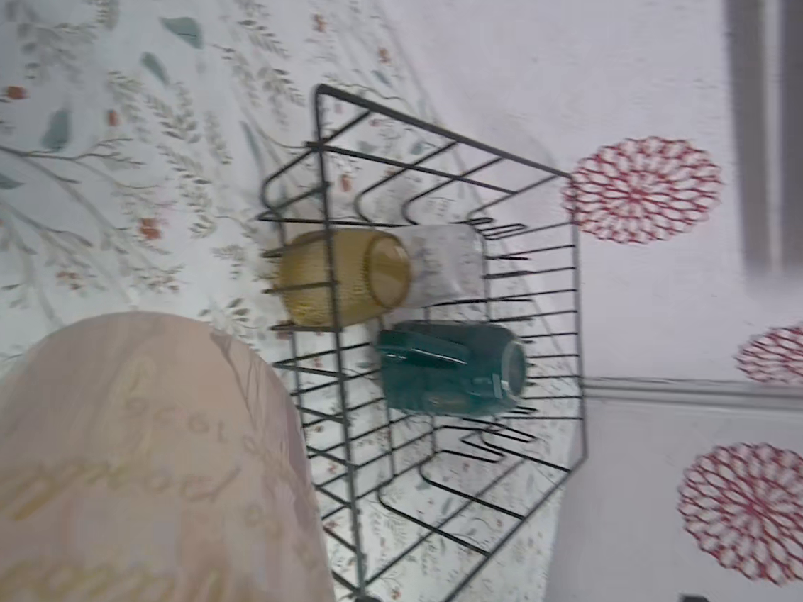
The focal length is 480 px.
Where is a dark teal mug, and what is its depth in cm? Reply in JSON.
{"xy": [452, 369], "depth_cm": 38.1}
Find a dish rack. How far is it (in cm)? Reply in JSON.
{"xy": [429, 488], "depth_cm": 51.4}
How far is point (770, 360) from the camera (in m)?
0.771
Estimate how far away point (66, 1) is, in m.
0.267
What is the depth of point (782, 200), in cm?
53.4
